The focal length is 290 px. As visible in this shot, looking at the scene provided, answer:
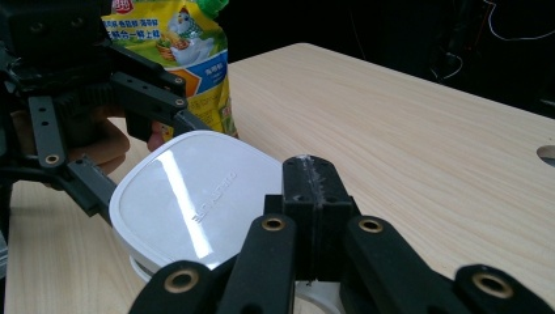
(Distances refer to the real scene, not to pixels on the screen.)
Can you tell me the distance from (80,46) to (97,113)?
2.13 inches

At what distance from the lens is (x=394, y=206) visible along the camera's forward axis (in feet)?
0.92

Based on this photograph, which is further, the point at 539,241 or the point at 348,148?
the point at 348,148

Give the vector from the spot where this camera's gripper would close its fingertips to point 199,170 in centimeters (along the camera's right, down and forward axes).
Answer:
(-4.4, 0.0, 1.7)

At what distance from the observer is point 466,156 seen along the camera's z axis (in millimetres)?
329

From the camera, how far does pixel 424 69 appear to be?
1369 mm

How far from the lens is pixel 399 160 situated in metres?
0.33

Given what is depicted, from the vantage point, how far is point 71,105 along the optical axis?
160 millimetres

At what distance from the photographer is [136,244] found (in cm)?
9.3

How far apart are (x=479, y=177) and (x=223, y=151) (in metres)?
0.29

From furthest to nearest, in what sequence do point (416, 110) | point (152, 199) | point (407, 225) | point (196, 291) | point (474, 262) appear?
point (416, 110) → point (407, 225) → point (474, 262) → point (152, 199) → point (196, 291)

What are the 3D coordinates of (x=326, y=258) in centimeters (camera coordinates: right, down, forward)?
(1.4, 2.9, 8.0)

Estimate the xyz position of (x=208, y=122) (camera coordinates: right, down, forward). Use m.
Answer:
(-0.071, -0.036, 0.297)

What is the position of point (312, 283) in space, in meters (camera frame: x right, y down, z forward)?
(0.011, 0.038, 0.086)

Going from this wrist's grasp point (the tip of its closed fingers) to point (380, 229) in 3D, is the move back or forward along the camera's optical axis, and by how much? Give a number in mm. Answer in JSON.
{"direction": "back", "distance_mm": 44}

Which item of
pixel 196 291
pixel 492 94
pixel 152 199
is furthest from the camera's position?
pixel 492 94

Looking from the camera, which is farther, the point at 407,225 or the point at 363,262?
the point at 407,225

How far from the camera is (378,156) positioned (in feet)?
1.12

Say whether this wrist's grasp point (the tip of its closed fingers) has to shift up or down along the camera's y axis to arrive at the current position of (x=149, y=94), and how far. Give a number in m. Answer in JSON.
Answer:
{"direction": "up", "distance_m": 0.046}

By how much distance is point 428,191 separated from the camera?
0.29 meters

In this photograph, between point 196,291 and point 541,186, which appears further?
point 541,186

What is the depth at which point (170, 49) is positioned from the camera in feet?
0.83

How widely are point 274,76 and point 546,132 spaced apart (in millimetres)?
413

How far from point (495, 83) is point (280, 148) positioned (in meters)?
1.38

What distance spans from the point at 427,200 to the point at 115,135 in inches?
11.27

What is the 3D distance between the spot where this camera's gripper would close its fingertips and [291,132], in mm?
284
